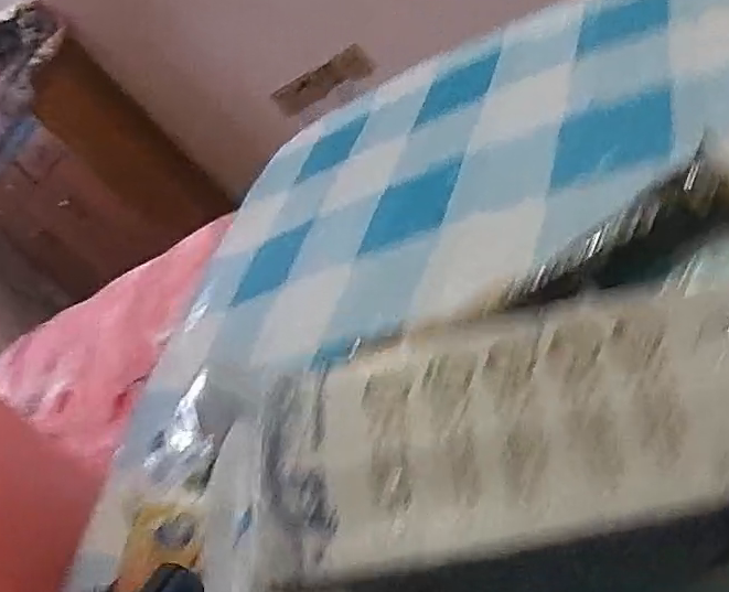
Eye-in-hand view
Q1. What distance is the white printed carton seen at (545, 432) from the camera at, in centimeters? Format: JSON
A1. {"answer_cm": 13.3}

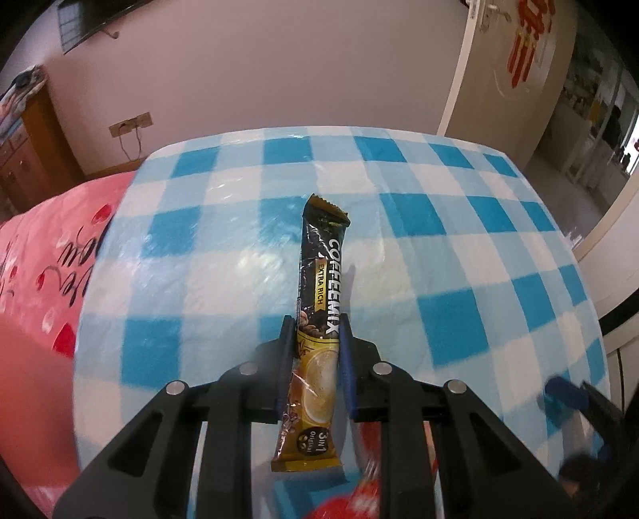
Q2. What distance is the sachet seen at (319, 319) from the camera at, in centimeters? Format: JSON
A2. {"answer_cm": 11.5}

